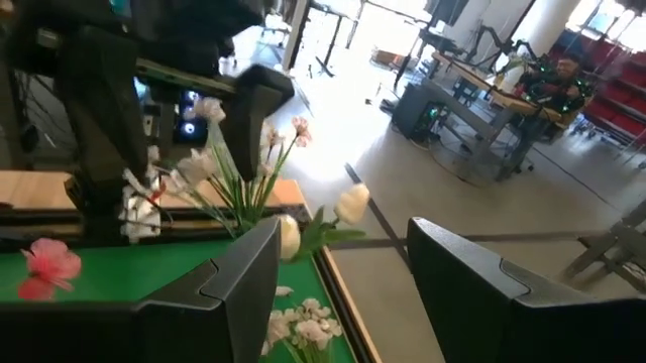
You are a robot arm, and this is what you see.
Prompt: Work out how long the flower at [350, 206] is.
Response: roughly 1.7 in

